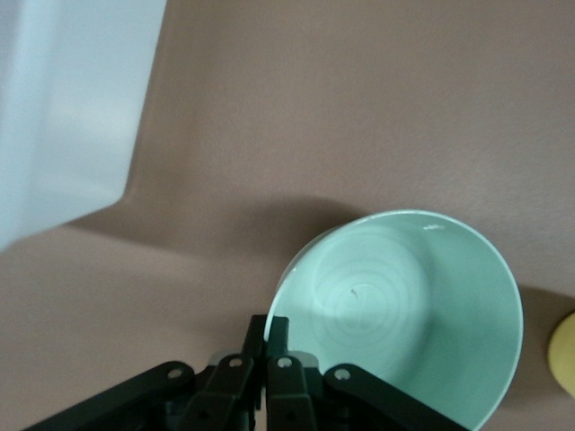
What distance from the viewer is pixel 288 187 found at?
0.622 feet

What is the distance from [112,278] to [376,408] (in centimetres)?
15.5

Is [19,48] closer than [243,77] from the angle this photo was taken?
Yes

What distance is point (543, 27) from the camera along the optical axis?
0.618ft

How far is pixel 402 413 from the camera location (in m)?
0.092

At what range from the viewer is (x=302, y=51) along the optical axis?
0.598 ft

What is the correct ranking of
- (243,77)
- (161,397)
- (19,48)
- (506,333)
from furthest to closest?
(243,77) → (506,333) → (161,397) → (19,48)

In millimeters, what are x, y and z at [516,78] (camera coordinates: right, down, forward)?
(125, -78, 191)

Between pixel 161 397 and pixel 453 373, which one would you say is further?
pixel 453 373

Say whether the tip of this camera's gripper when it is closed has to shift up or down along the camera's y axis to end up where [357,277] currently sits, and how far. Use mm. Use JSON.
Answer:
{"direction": "up", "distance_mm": 30}

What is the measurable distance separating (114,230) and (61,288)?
44mm

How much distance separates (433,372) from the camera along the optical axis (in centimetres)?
18.3

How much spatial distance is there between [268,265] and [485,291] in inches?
4.32

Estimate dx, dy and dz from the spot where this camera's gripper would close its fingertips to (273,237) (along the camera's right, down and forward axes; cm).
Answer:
(0.1, -5.2, 2.8)

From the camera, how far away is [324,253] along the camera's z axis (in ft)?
0.615

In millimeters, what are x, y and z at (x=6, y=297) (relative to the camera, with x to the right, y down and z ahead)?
(-154, 42, 187)

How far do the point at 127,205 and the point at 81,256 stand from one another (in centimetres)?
3.8

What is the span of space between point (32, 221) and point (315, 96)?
0.139m

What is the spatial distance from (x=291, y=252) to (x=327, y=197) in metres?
0.037

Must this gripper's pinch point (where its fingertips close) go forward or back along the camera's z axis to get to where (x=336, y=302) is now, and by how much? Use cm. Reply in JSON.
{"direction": "forward", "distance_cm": 3.0}

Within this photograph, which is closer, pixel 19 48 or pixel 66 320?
pixel 19 48

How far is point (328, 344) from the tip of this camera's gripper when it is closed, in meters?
0.046

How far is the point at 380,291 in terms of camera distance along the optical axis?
0.638 feet

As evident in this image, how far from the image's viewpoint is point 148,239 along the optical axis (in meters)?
0.188

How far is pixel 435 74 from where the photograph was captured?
0.616 feet

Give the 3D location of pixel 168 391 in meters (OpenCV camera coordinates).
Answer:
(-0.036, 0.051, 0.103)

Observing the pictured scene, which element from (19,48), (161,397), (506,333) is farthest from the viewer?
(506,333)
